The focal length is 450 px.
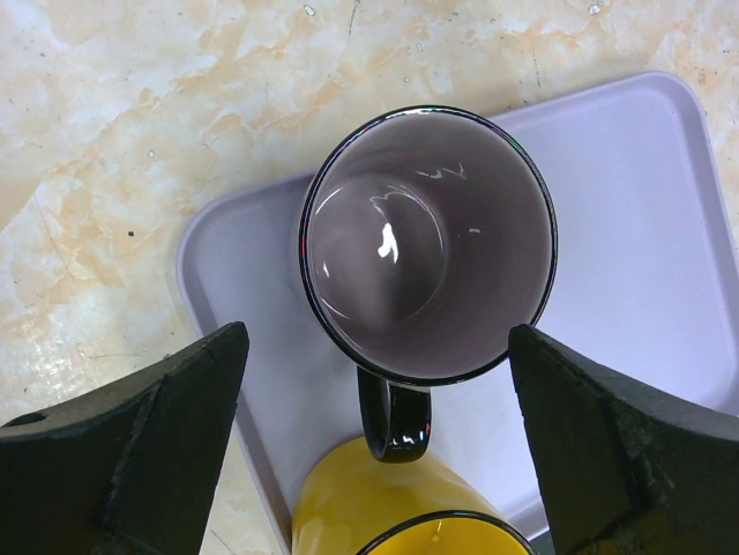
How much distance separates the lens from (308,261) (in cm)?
13.1

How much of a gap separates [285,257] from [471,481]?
0.156 meters

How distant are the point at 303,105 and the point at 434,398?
16.2cm

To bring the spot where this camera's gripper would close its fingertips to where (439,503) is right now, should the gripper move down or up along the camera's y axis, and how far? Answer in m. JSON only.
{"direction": "down", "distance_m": 0.057}

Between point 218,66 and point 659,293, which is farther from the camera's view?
point 659,293

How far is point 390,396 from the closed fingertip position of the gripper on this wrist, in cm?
2.1

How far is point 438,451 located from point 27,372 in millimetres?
195

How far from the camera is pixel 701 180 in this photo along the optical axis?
27.7cm

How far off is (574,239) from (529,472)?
0.440 feet

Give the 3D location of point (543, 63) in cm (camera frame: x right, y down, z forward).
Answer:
(9.4, -12.1, 25.1)

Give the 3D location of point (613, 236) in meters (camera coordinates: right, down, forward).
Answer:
(0.140, -0.025, 0.264)

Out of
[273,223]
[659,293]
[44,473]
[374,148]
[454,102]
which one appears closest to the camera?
[44,473]

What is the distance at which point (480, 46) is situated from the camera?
24.1 cm

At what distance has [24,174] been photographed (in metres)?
0.188

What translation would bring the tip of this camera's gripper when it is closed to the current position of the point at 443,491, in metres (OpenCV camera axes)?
(0.024, 0.057, 0.012)

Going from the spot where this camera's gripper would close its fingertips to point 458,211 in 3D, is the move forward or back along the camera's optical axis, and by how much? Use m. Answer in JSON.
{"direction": "forward", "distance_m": 0.050}

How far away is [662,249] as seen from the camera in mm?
273

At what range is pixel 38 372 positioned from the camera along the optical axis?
0.627ft

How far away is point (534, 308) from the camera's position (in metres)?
0.153

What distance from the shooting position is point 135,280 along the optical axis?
0.656ft

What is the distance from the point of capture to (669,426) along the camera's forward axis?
0.228 ft

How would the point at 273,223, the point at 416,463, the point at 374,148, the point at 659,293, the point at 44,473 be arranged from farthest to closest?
1. the point at 659,293
2. the point at 273,223
3. the point at 416,463
4. the point at 374,148
5. the point at 44,473

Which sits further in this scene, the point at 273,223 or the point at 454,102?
the point at 454,102

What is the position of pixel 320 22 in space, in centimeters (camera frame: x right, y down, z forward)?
(-2.7, -12.5, 21.9)

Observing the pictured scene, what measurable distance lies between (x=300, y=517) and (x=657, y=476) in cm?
16.9

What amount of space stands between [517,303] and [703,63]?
0.805 feet

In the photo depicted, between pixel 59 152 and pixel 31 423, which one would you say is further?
pixel 59 152
